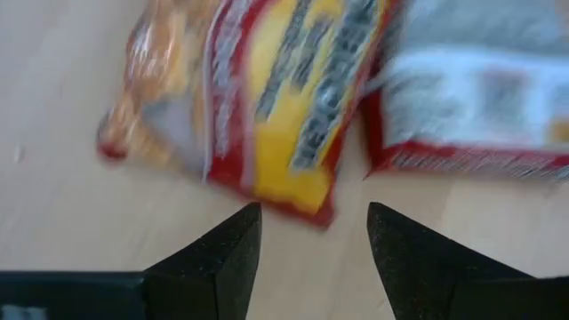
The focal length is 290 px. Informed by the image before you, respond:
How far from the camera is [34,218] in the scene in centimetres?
13.4

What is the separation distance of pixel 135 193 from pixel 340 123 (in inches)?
4.19

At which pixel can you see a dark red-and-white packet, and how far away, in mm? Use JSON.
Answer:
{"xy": [480, 88], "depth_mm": 143}

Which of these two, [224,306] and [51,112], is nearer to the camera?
[224,306]

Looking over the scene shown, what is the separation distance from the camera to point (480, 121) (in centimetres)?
14.1

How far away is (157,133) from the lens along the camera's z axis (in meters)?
0.127

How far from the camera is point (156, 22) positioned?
0.131 m

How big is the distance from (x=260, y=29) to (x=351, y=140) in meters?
0.081

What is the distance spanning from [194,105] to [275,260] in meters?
0.087

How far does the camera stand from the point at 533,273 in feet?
0.576

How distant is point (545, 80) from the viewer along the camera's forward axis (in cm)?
14.6

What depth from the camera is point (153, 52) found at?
0.417ft

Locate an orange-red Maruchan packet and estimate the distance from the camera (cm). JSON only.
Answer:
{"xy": [276, 98], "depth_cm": 12.2}

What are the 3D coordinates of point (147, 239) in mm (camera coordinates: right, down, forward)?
(-69, 38, 141)

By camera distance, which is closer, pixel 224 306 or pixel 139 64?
pixel 224 306

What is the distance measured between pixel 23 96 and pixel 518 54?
254 mm

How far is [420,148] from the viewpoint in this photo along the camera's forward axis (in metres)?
0.136

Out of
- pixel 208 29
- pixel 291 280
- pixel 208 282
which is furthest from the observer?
pixel 291 280

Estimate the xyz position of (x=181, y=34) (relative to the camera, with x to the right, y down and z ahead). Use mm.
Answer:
(-47, -57, 127)
